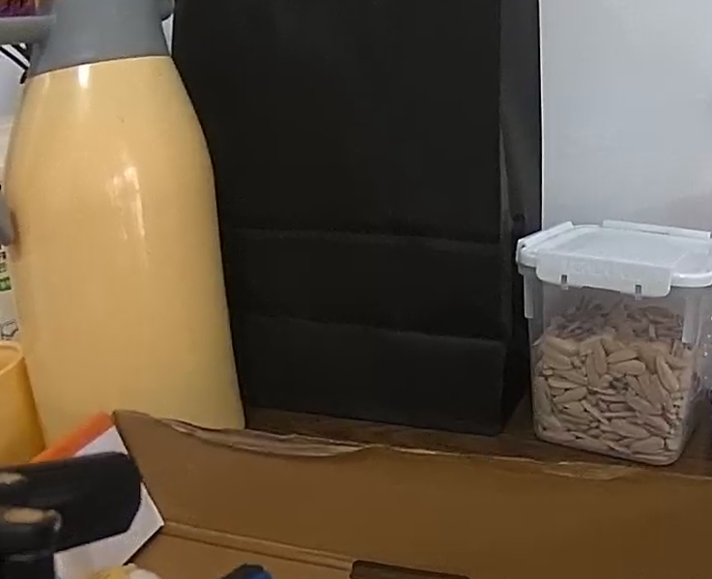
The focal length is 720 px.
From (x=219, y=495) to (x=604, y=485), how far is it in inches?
7.35

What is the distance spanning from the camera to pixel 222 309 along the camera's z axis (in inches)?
17.93

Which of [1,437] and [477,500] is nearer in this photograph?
[477,500]

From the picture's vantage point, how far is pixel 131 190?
1.269ft

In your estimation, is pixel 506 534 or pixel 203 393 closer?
pixel 506 534

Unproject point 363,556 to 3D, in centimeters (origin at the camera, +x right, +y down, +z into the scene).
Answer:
(0.1, 12.4, 32.3)

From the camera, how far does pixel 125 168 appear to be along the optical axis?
0.383m

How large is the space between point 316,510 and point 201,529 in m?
0.075

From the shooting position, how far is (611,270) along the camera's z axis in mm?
371

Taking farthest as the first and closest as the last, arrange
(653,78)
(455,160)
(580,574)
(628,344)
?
(653,78)
(455,160)
(628,344)
(580,574)

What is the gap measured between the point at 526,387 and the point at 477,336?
0.067 metres

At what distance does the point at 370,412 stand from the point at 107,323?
193mm

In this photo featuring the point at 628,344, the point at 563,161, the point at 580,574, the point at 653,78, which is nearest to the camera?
the point at 580,574

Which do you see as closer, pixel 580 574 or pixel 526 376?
pixel 580 574

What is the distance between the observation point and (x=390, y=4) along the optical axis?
42.0cm

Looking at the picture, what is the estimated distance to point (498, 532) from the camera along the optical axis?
290 millimetres

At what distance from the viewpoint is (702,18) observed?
43.7cm

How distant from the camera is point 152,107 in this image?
1.291 feet

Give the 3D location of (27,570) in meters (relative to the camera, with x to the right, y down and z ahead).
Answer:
(-0.055, 0.042, 0.101)

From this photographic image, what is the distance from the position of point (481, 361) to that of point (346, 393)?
0.340 feet

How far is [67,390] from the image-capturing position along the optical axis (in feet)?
1.324

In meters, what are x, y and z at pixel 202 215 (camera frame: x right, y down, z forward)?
(-0.093, -0.046, 0.424)

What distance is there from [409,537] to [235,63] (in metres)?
0.341
